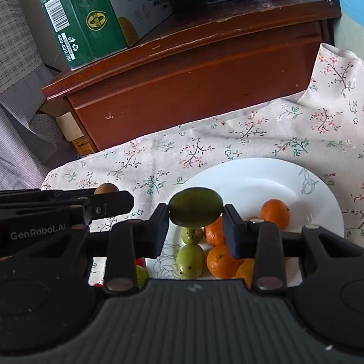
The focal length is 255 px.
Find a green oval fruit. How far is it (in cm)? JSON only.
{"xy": [196, 206], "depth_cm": 14.1}
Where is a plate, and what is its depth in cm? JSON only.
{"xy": [266, 174], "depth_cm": 29.6}
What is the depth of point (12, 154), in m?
0.526
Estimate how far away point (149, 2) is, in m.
0.428
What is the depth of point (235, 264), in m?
0.204
